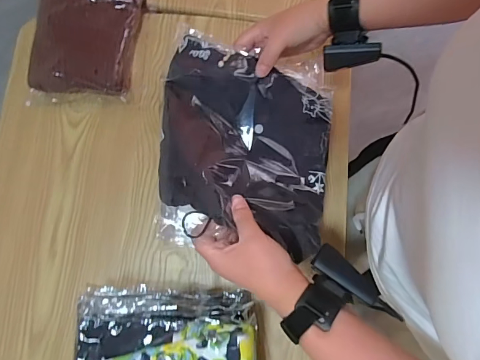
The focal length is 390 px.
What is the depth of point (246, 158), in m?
0.445
